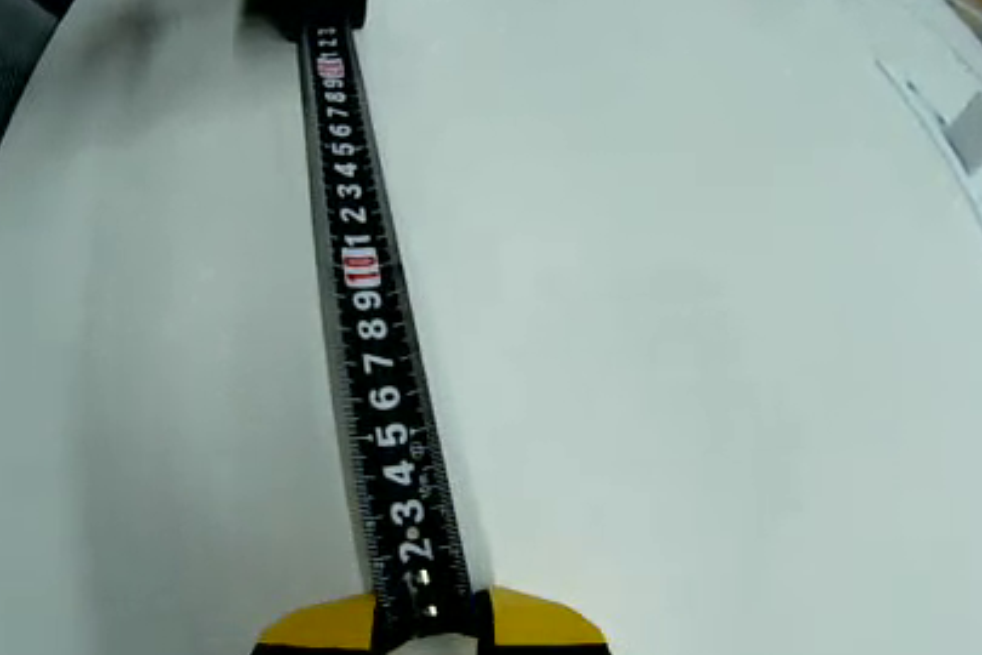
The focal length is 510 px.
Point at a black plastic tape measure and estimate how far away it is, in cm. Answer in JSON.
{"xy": [391, 450], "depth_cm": 11.9}
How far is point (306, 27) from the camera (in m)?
0.189
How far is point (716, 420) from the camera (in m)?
0.142
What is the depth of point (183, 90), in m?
0.196
